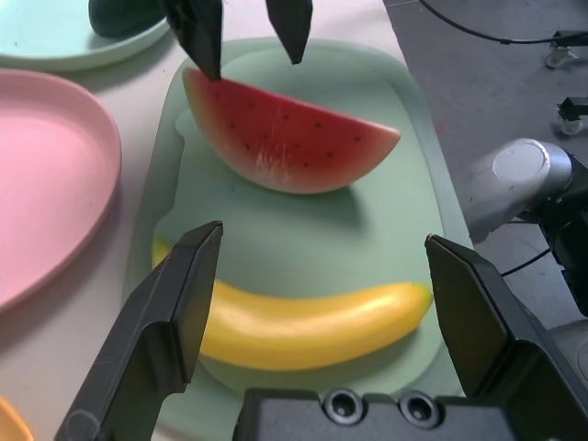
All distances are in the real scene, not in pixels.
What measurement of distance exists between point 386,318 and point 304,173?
10.3 centimetres

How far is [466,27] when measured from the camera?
1768 mm

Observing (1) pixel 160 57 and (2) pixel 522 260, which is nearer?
(1) pixel 160 57

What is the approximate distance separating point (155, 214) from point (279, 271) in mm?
94

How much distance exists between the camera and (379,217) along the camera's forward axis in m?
0.26

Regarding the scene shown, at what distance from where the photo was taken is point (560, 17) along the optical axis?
1.79 meters

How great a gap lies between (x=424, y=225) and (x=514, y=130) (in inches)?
56.17

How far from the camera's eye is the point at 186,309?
0.09 metres

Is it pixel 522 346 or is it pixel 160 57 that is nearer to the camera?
pixel 522 346

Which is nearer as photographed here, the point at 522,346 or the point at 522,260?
the point at 522,346

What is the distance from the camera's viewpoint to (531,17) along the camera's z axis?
180.3 centimetres

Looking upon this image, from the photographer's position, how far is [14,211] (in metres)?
0.24

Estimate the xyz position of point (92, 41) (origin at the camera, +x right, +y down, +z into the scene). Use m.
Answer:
(-0.181, -0.163, 0.323)

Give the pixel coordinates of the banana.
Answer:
(303,322)

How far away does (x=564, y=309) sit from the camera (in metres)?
1.04

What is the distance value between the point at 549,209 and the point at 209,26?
1.628ft

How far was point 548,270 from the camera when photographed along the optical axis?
110.8 cm

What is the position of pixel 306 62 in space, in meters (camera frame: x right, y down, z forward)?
(0.012, -0.151, 0.339)
